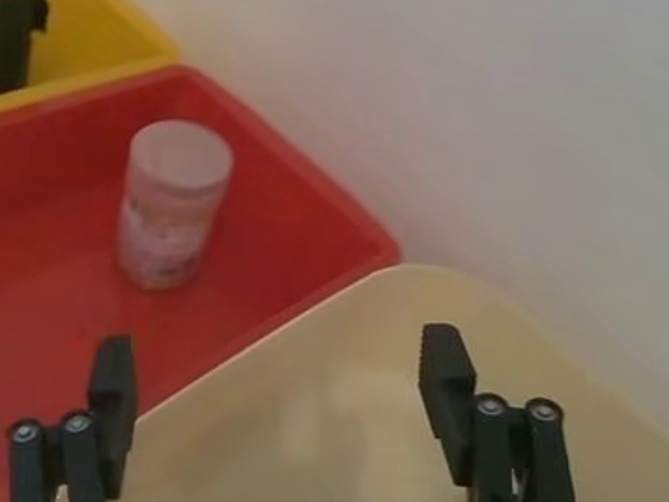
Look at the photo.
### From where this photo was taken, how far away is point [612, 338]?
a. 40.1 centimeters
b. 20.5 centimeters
a

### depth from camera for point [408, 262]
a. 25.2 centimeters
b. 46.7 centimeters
b

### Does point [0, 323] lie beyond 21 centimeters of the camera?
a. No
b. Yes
b

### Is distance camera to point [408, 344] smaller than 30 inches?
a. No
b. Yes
b

